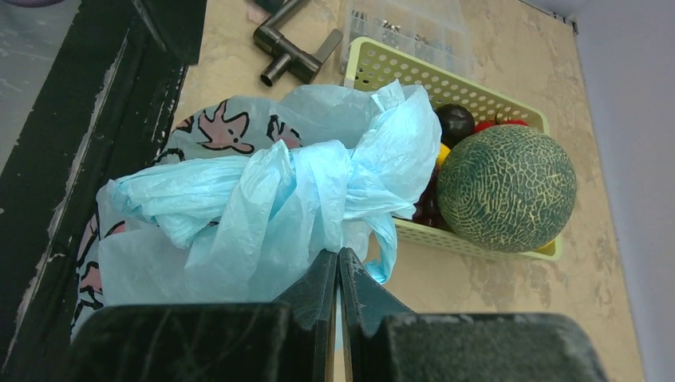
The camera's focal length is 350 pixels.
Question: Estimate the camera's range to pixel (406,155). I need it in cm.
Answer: About 15.1cm

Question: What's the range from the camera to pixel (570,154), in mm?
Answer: About 603mm

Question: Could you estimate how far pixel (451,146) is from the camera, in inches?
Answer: About 17.8in

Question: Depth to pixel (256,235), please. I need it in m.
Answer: About 0.115m

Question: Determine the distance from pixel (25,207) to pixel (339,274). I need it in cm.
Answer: About 32.1cm

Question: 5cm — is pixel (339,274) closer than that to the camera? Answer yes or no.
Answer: No

